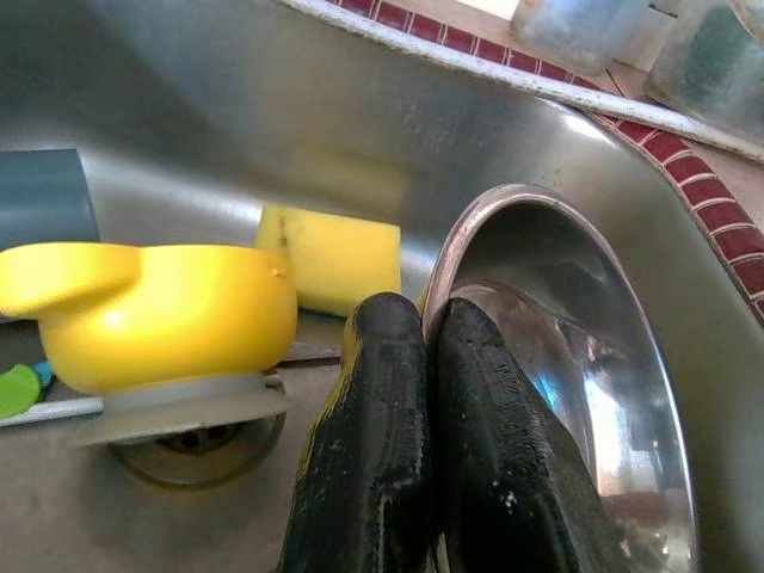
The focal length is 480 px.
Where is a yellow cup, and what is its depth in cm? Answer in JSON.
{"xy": [131, 316], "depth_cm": 16.3}
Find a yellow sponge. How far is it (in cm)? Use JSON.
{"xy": [343, 257], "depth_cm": 29.4}
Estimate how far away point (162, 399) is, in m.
0.180
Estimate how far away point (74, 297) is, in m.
0.154
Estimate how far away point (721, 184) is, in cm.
22.2
